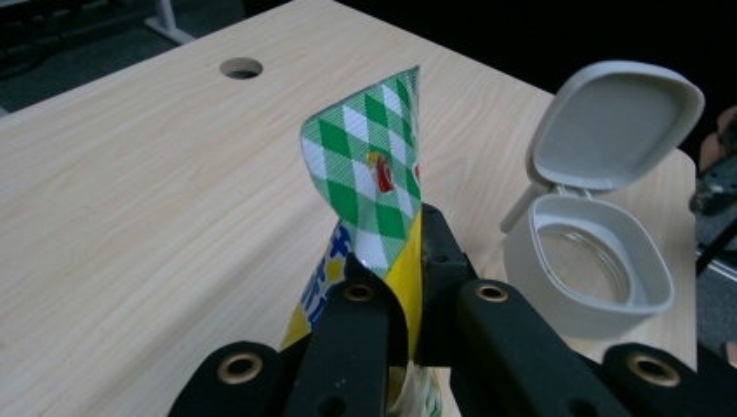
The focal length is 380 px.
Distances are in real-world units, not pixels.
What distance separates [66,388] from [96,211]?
0.439ft

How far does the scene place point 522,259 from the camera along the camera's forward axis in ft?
0.694

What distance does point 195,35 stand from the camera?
174.9 cm

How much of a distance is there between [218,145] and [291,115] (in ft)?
0.278

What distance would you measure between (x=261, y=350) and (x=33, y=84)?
1896mm

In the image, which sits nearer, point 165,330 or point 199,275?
point 165,330

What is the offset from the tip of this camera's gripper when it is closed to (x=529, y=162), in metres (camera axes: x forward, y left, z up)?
(0.117, -0.089, 0.036)

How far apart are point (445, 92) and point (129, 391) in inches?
17.03

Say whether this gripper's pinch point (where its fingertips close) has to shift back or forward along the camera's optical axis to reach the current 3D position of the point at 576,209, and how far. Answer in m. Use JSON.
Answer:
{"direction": "forward", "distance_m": 0.120}

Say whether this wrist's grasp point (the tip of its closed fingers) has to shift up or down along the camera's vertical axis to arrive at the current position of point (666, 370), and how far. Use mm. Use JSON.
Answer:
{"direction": "down", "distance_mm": 17}

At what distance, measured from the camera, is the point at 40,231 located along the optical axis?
0.904 ft

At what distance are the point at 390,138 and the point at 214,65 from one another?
0.440 meters

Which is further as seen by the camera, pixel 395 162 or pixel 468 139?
pixel 468 139

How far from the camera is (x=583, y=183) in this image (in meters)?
0.234

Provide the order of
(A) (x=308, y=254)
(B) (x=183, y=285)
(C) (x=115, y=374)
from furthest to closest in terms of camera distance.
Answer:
(A) (x=308, y=254), (B) (x=183, y=285), (C) (x=115, y=374)

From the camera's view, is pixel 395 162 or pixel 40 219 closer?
pixel 395 162

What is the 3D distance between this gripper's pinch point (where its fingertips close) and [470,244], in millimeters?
229

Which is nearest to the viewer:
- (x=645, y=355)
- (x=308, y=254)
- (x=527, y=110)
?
(x=645, y=355)

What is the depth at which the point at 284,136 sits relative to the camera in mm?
381

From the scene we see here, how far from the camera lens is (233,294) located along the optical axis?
0.874ft

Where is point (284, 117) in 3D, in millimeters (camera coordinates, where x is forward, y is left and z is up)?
(401, 90, 97)

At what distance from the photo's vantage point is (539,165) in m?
0.228

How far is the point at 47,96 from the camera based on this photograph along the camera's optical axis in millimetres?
1376

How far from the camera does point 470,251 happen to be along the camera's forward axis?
1.055 feet

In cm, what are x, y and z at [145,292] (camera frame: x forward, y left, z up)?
(25.8, 15.4, -5.8)

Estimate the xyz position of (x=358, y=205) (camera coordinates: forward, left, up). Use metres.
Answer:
(0.073, 0.002, 0.000)

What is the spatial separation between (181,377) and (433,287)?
212 millimetres
